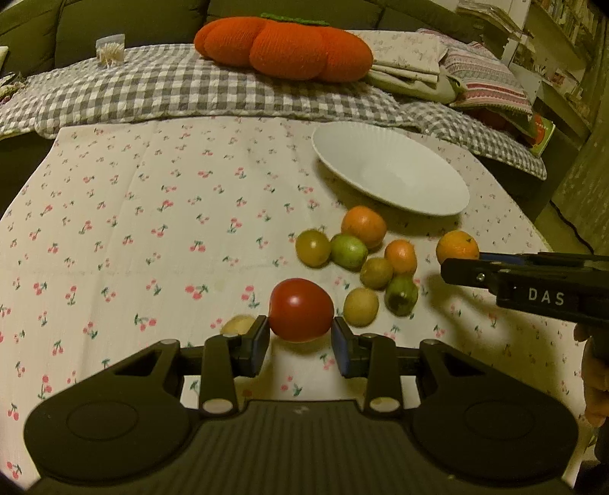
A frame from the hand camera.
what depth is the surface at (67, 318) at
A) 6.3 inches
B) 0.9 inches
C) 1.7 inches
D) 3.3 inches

A

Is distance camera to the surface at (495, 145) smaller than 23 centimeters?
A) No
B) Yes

A

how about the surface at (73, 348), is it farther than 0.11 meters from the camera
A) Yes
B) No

A

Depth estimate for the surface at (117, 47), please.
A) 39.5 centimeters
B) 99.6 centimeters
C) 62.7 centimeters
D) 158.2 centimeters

A

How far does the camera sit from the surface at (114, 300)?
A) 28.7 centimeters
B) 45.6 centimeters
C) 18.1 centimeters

C

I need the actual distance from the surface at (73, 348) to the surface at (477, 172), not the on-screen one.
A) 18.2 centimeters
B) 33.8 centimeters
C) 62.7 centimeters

C

